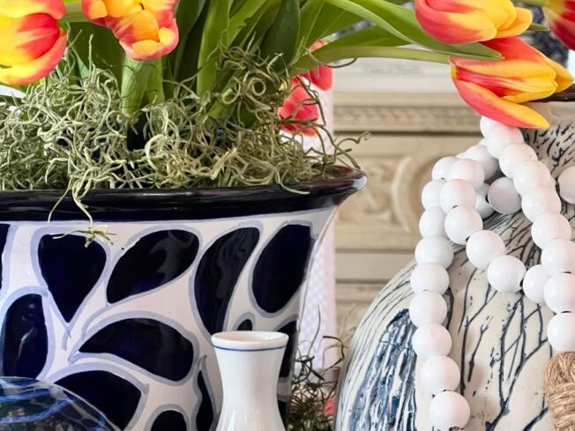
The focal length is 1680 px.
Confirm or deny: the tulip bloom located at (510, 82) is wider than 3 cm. yes
